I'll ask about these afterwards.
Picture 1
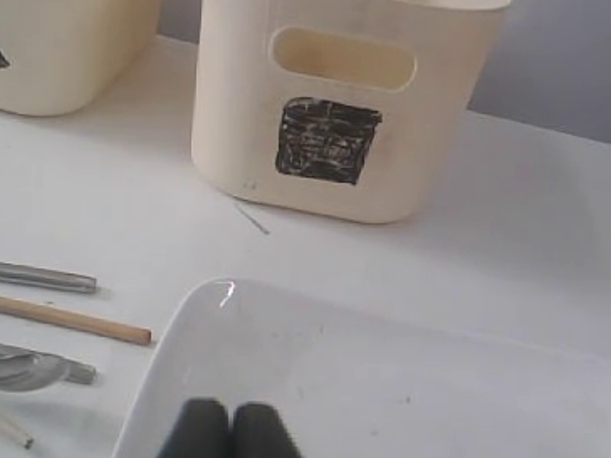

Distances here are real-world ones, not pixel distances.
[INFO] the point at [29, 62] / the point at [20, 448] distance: 29.2 centimetres.
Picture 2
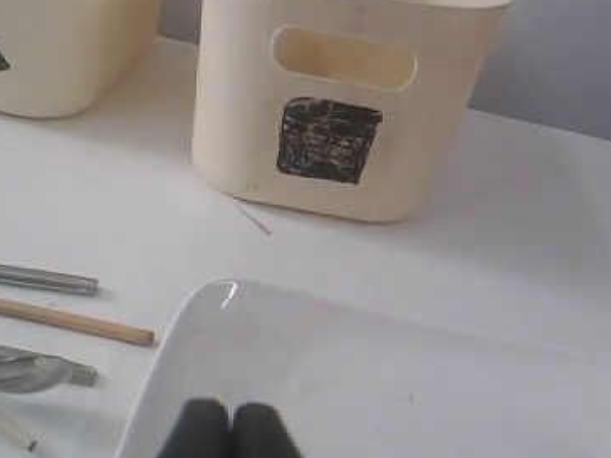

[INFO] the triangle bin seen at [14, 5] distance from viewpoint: 50.3 centimetres.
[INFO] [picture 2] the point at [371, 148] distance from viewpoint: 50.0 centimetres.
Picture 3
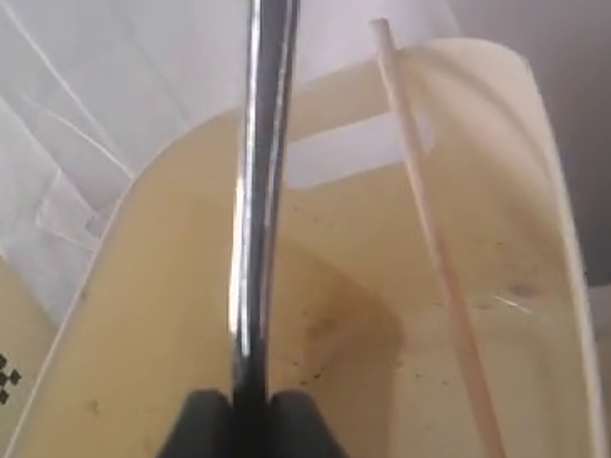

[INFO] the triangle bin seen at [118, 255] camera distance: 32.8 centimetres.
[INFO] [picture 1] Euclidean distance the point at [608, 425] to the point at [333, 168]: 20.6 centimetres.
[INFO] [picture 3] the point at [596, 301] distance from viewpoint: 41.8 centimetres.
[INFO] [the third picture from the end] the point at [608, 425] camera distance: 40.8 centimetres.
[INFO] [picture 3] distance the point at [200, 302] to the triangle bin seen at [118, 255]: 5.8 centimetres.
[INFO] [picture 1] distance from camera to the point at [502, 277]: 51.0 centimetres.
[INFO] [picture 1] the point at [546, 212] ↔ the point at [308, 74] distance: 21.1 centimetres.
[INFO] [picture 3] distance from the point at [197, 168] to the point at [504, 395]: 17.0 centimetres.
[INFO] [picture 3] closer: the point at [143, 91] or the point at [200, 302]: The point at [200, 302].
